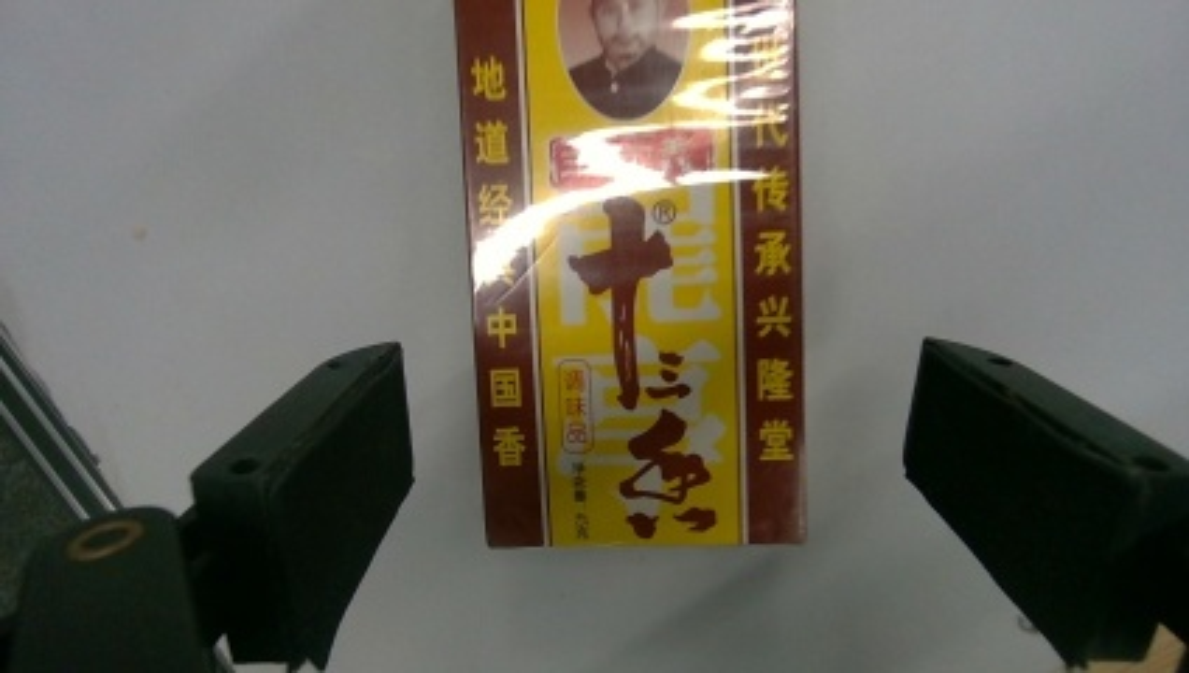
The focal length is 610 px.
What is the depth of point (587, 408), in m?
0.11
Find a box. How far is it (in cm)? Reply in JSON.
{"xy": [632, 180], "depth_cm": 10.4}
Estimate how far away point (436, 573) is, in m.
0.14
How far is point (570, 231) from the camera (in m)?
0.10
